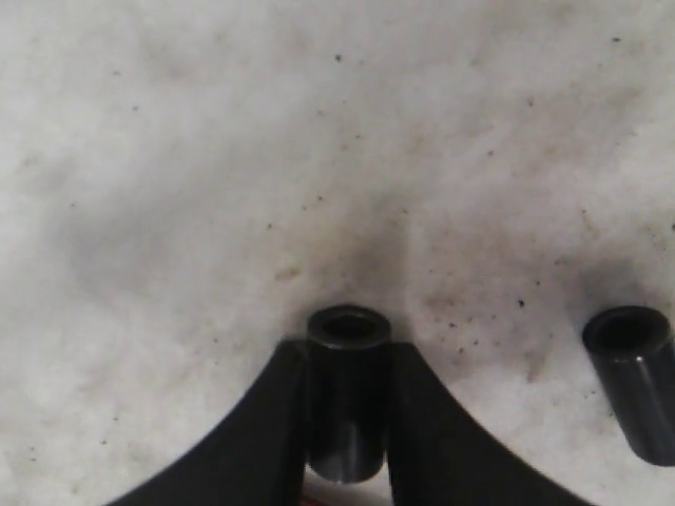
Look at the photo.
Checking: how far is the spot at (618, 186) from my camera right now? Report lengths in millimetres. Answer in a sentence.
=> The spot at (618, 186) is at a depth of 113 mm.
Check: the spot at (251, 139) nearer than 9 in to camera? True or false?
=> True
